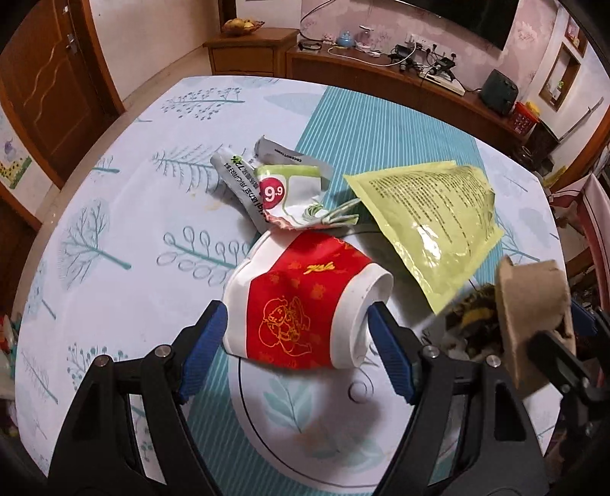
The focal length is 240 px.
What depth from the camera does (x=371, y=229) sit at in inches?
6.88

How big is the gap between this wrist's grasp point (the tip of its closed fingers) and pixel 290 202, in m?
0.061

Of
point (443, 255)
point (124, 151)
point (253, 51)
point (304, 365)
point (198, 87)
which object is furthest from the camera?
point (253, 51)

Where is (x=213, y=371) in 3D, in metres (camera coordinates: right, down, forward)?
(-0.054, 0.081, 0.126)

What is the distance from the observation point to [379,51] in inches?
51.53

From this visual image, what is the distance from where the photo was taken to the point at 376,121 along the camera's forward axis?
0.242 meters

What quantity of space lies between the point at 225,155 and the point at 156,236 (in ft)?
0.279

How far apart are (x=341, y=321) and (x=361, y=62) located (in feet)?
5.502

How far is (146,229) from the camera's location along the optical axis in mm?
168

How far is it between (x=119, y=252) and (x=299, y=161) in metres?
0.167

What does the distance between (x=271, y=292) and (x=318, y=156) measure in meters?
0.142

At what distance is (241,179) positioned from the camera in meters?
0.156

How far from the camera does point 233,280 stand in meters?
0.124

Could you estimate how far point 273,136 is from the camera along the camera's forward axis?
21.8 cm

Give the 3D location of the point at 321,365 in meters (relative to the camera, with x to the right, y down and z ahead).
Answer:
(0.012, 0.064, 0.111)

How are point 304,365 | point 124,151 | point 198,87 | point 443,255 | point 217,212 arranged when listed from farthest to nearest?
point 198,87 → point 124,151 → point 217,212 → point 443,255 → point 304,365

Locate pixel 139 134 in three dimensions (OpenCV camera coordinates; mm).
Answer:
(-203, -138, 226)

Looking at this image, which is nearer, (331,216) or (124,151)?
(331,216)

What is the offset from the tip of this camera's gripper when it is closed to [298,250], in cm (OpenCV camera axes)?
(0.0, -3.1, 0.3)

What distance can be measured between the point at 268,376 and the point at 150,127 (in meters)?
0.304

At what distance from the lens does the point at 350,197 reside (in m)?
0.188

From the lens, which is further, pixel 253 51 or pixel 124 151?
pixel 253 51

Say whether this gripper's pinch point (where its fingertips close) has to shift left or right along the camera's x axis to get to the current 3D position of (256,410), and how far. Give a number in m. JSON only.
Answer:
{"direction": "left", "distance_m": 0.026}

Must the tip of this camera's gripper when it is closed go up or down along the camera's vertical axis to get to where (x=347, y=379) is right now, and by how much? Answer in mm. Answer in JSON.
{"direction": "down", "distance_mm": 51}

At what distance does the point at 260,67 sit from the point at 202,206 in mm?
1506

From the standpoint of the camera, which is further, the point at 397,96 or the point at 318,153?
the point at 397,96

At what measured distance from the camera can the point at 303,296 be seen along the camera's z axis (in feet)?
0.364
